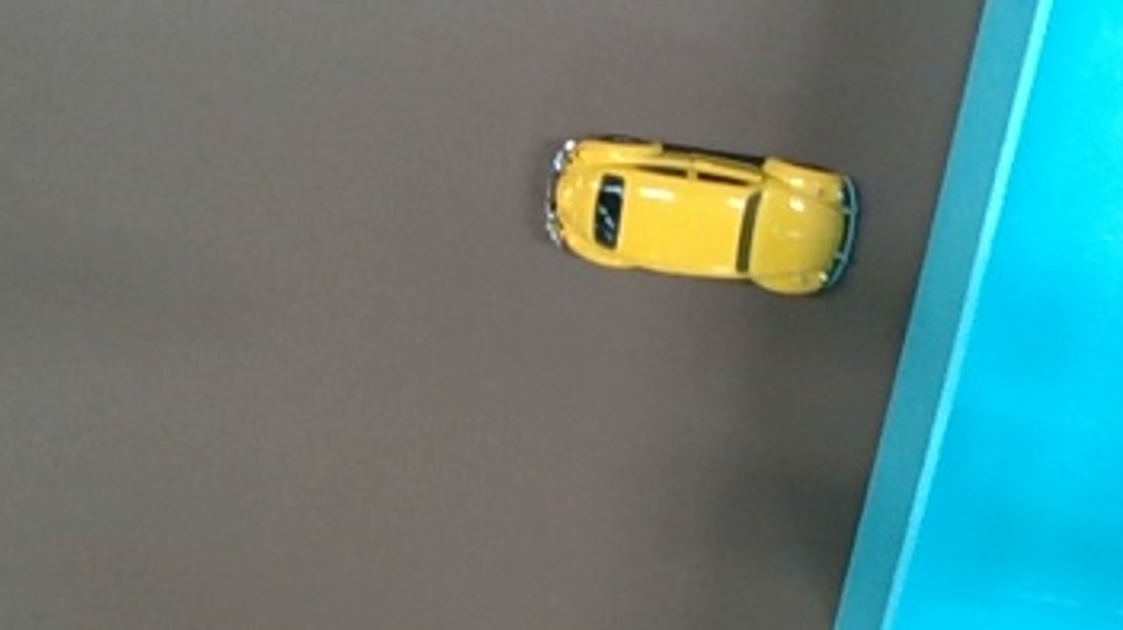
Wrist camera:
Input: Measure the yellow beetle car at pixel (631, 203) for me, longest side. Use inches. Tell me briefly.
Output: The longest measurement of the yellow beetle car at pixel (631, 203) is around 4.4 in.
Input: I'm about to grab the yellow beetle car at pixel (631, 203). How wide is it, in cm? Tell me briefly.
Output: For the yellow beetle car at pixel (631, 203), the width is 4.3 cm.
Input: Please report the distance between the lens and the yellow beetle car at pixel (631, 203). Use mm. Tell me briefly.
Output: Measured from the camera, the yellow beetle car at pixel (631, 203) is 426 mm away.
